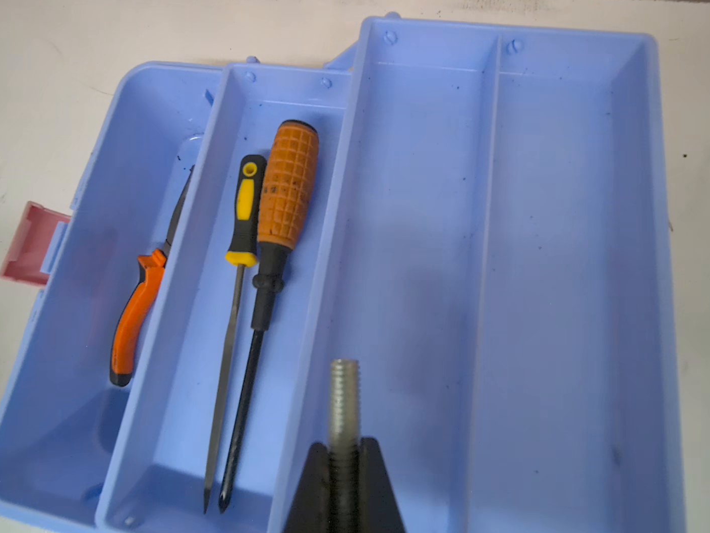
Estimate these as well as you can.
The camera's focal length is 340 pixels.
**Question:** Which is closer to where the photo was taken from, the point at <93, 17> or the point at <54, 289>?
Options: the point at <54, 289> | the point at <93, 17>
**Answer:** the point at <54, 289>

**Question:** Which is closer to where the photo was taken from, the point at <300, 213> or the point at <159, 33>?
Options: the point at <159, 33> | the point at <300, 213>
**Answer:** the point at <300, 213>

**Question:** Which is closer to where the photo was taken from, the point at <122, 484> or the point at <576, 523>?
Options: the point at <576, 523> | the point at <122, 484>
**Answer:** the point at <576, 523>

